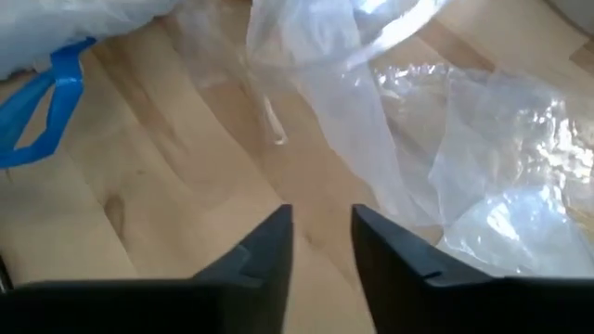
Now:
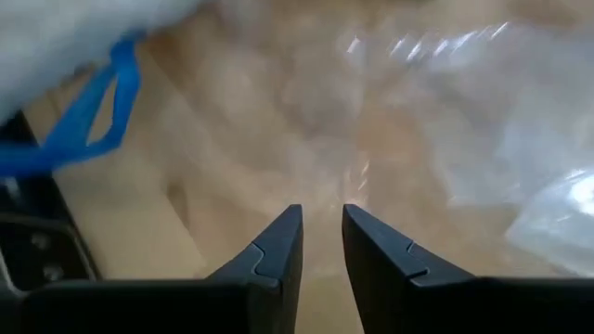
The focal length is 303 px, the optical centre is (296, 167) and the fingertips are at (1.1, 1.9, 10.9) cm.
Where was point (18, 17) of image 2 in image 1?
out of view
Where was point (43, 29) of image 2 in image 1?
out of view
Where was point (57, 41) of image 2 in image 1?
out of view
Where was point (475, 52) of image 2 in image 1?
[412, 87]
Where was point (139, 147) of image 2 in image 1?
[78, 156]
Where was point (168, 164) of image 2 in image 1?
[108, 176]
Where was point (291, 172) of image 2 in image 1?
[235, 187]
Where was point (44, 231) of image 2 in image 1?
out of view
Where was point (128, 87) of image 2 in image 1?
[68, 94]
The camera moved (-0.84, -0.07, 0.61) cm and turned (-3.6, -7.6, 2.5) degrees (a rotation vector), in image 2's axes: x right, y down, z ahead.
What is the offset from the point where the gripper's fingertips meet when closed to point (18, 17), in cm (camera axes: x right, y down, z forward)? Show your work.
Match in image 1: out of view, so can't triangulate
Estimated depth: about 17.5 cm
Right of the camera: about -16.3 cm
Down from the camera: about -8.8 cm
Offset = (right, down, depth) - fingertips = (-16.3, -8.8, 17.5) - (1.1, 1.9, 10.9) = (-17.4, -10.7, 6.6) cm
Between the fingers? no
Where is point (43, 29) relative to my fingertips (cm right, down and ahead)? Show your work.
Match in image 1: out of view, so can't triangulate
Estimated depth: about 17.0 cm
Right of the camera: about -14.4 cm
Down from the camera: about -7.9 cm
Offset = (right, down, depth) - fingertips = (-14.4, -7.9, 17.0) - (1.1, 1.9, 10.9) = (-15.5, -9.8, 6.1) cm
Between the fingers? no
